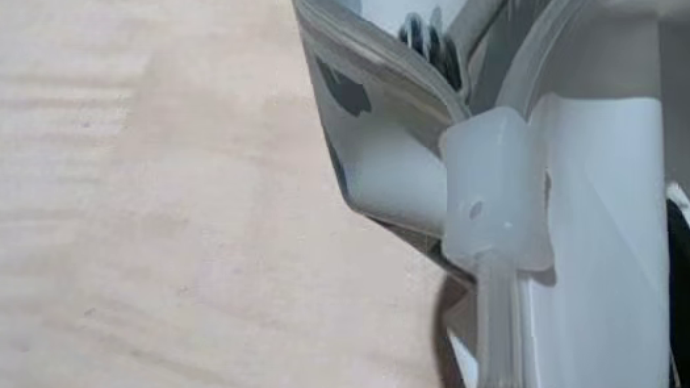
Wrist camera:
For the log: distance between the surface at x=222, y=242 and the surface at x=276, y=271?
Approximately 0.7 inches.

In three-dimensional space, how far apart are the surface at x=268, y=190 and the surface at x=95, y=116?
Approximately 2.5 inches.

In three-dimensional space, how far apart are the surface at x=377, y=330 and the surface at x=256, y=149?
Approximately 2.8 inches.

Depth estimate for the surface at x=410, y=347, please.
Approximately 9.1 inches.

i need the depth for the surface at x=95, y=116
Approximately 11.2 inches.

Compute the depth of the surface at x=256, y=149 in camera coordinates.
Approximately 10.6 inches.

